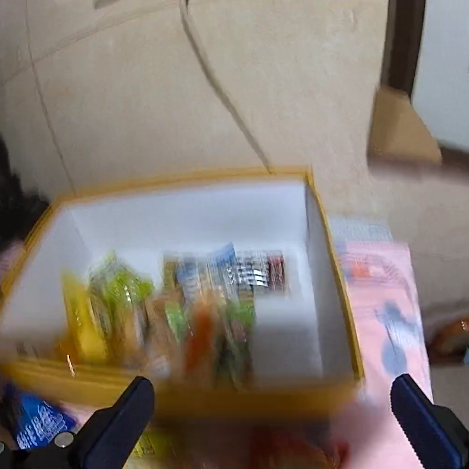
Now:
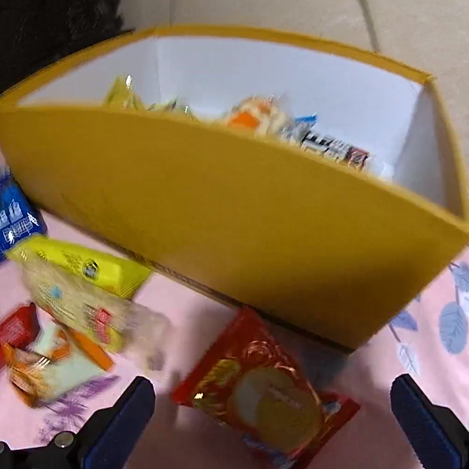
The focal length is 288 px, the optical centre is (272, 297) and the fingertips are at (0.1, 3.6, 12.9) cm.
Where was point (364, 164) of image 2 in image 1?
[283, 268]
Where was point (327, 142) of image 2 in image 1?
[249, 259]
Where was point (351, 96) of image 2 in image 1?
[253, 215]
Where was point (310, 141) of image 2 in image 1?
[238, 267]
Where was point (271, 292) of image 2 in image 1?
[265, 413]
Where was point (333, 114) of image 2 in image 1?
[244, 233]
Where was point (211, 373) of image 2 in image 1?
out of view
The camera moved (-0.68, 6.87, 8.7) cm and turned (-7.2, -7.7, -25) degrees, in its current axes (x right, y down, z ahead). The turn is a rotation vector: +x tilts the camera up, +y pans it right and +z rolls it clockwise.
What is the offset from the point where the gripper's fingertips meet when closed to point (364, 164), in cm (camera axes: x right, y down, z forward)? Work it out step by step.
Match in image 1: (283, 268)
Lens distortion: too large to triangulate
Estimated depth: about 22.9 cm
Right of the camera: about 8.2 cm
Down from the camera: about -11.9 cm
Offset = (right, down, depth) - fingertips = (8.2, -11.9, 22.9) - (0.1, 3.6, 12.9) = (8.1, -15.5, 10.0) cm
Would closing now pinch that exact spot? no
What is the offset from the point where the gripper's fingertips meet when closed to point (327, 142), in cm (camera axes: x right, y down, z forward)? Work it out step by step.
Match in image 1: (249, 259)
Lens distortion: too large to triangulate
Estimated depth: about 22.6 cm
Right of the camera: about 4.9 cm
Down from the camera: about -13.7 cm
Offset = (right, down, depth) - fingertips = (4.9, -13.7, 22.6) - (0.1, 3.6, 12.9) = (4.8, -17.3, 9.7) cm
Would closing now pinch that exact spot? no
